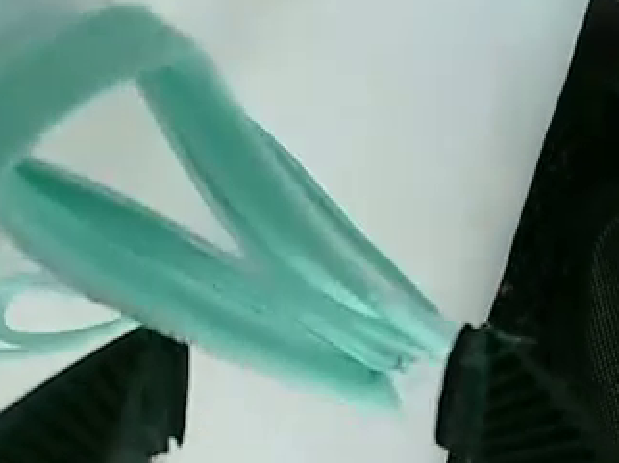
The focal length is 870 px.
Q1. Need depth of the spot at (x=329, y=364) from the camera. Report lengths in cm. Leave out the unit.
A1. 13.8

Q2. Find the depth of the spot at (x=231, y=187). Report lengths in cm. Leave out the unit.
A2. 13.0

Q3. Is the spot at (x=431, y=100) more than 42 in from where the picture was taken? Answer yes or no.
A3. No.

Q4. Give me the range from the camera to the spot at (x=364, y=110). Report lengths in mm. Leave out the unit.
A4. 435

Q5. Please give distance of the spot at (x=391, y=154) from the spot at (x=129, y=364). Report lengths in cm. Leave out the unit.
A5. 35.0

